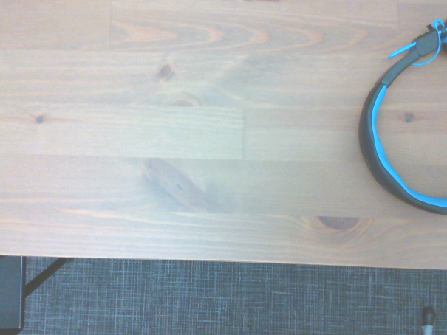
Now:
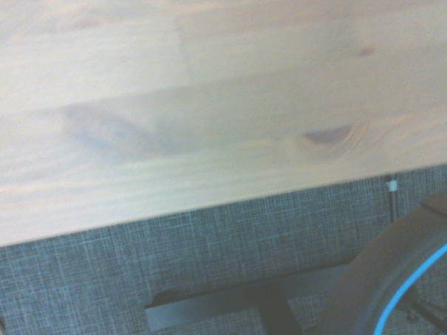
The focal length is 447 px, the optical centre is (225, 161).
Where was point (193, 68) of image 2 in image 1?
[249, 146]
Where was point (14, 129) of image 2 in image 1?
[112, 165]
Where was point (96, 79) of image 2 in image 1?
[179, 141]
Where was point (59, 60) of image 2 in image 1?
[157, 124]
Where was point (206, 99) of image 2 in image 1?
[253, 170]
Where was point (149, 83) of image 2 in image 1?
[215, 150]
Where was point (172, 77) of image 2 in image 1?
[232, 150]
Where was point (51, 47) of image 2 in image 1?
[154, 115]
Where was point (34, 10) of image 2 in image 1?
[150, 89]
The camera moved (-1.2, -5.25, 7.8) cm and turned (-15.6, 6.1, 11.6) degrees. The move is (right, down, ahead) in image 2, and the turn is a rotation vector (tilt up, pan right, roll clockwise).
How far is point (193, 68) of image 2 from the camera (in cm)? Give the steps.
Same point in image 1: (249, 146)
Lens distortion: small
Corrected for the turn = (249, 146) rotated by (15.6, -6.1, -11.6) degrees = (185, 21)
Shift in y = 21 - 68 = -47 px
Pixels from centre = 21 - 161 = -140 px
Depth = (focal length * move down - pixels from centre * move ahead) / shift = (447 * (-5.25) - (-140) * 7.8) / (-47) = (-2346.75 - (-1092)) / (-47) = -1254.75 / (-47) = 26.7 cm
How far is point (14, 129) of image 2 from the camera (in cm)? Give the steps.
Same point in image 1: (112, 165)
Lens distortion: small
Corrected for the turn = (112, 165) rotated by (15.6, -6.1, -11.6) degrees = (46, 69)
Shift in y = 69 - 129 = -60 px
Pixels from centre = 69 - 161 = -92 px
Depth = (focal length * move down - pixels from centre * move ahead) / shift = (447 * (-5.25) - (-92) * 7.8) / (-60) = (-2346.75 - (-717.6)) / (-60) = -1629.15 / (-60) = 27.2 cm
